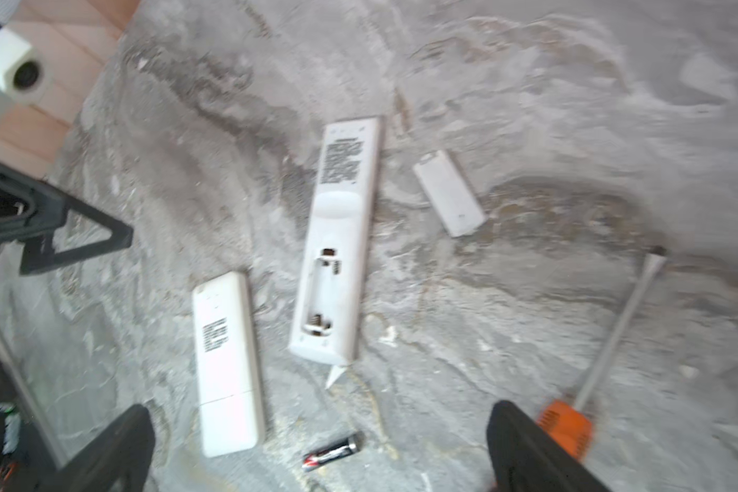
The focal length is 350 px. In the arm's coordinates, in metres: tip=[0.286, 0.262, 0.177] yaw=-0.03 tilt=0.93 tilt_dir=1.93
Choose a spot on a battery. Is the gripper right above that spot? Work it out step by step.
Battery: pixel (346, 447)
Spot straight below the gripper: (427, 388)
Offset right in the image ≈ -0.056 m
Offset up in the image ≈ -0.035 m
Image right, in the arm's axes = (cos(yaw), sin(yaw)) = (cos(-0.03), sin(-0.03)) = (1.000, -0.030)
Image up, in the arm's axes = (-sin(yaw), cos(yaw)) = (0.030, 1.000)
Move = offset right × image right + offset up × image up = -0.056 × (1.000, -0.030) + (-0.035) × (0.030, 1.000) = (-0.057, -0.033) m
Target = tip + move = (0.286, 0.262) + (-0.057, -0.033) = (0.229, 0.229) m
Length of the move = √((-0.057)² + (-0.033)²) = 0.066 m
Lined up (within 0.02 m)? 0.066 ≥ 0.02, so no
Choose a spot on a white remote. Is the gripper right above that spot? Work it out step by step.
White remote: pixel (223, 322)
Spot straight below the gripper: (427, 388)
Offset right in the image ≈ -0.159 m
Offset up in the image ≈ 0.045 m
Image right, in the arm's axes = (cos(yaw), sin(yaw)) = (cos(-0.03), sin(-0.03)) = (1.000, -0.030)
Image up, in the arm's axes = (-sin(yaw), cos(yaw)) = (0.030, 1.000)
Move = offset right × image right + offset up × image up = -0.159 × (1.000, -0.030) + 0.045 × (0.030, 1.000) = (-0.158, 0.050) m
Target = tip + move = (0.286, 0.262) + (-0.158, 0.050) = (0.128, 0.312) m
Length of the move = √((-0.158)² + 0.050²) = 0.166 m
Lined up (within 0.02 m)? 0.166 ≥ 0.02, so no
